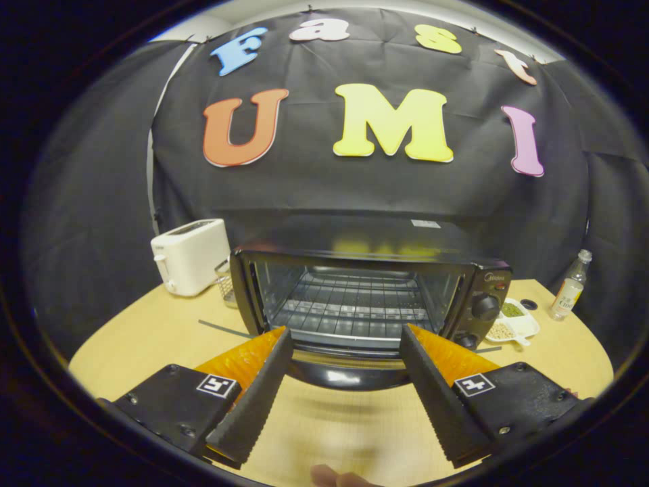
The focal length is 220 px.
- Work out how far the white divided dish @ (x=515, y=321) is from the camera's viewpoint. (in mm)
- ~258 mm.
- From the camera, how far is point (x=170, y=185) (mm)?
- ~593 mm.
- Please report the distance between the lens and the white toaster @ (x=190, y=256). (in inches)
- ~16.1 in.
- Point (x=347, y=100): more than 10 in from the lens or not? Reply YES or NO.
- YES.
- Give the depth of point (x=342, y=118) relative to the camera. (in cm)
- ~46.9 cm.
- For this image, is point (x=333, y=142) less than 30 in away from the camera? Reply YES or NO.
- YES.
